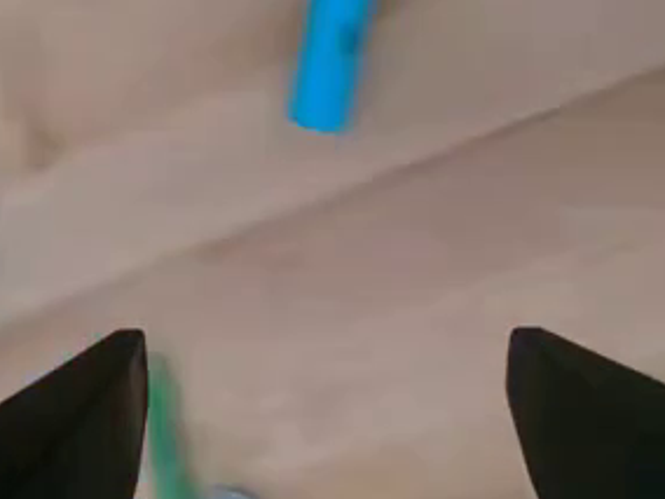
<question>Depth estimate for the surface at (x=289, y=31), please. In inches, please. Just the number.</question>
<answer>9.4</answer>
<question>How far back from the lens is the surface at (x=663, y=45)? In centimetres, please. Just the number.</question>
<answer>23.3</answer>
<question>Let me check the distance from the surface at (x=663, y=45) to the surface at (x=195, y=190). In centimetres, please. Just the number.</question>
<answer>15.3</answer>
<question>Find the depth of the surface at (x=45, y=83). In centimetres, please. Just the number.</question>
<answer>24.8</answer>
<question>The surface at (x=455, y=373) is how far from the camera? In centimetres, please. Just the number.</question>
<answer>27.3</answer>
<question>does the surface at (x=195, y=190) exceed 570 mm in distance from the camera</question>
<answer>no</answer>
